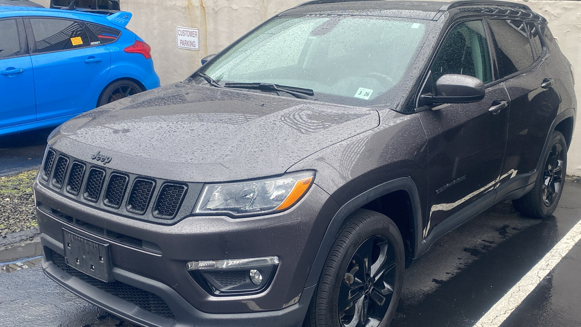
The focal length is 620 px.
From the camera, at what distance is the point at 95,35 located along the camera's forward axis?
7576 mm

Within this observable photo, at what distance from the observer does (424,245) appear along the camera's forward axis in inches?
137

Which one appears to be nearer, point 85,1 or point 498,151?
point 498,151

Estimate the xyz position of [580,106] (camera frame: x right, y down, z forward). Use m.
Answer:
(3.05, -0.61, 6.45)

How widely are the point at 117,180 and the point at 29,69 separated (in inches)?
180

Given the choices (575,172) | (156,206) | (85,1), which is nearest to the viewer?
(156,206)

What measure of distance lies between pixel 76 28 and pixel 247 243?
5.75m

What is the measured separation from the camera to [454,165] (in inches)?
141

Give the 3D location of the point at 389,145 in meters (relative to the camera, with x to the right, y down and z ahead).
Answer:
(0.50, -0.09, 3.09)

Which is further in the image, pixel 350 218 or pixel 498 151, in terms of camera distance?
pixel 498 151

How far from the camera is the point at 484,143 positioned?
12.7 ft

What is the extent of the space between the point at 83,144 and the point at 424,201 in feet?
5.92

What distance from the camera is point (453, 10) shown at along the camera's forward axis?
3.87 meters

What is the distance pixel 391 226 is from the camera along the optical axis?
3.14 meters

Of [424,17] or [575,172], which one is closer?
[424,17]

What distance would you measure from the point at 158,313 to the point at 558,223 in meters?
3.83

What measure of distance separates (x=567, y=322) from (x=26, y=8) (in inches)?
257

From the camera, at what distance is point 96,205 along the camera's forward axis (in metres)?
2.83

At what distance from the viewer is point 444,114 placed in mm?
3541

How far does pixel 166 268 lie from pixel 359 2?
2.47 meters

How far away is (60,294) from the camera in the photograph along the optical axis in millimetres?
3864

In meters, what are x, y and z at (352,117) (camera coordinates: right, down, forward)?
(0.32, -0.24, 3.20)

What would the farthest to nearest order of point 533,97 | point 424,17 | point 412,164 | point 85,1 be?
1. point 85,1
2. point 533,97
3. point 424,17
4. point 412,164
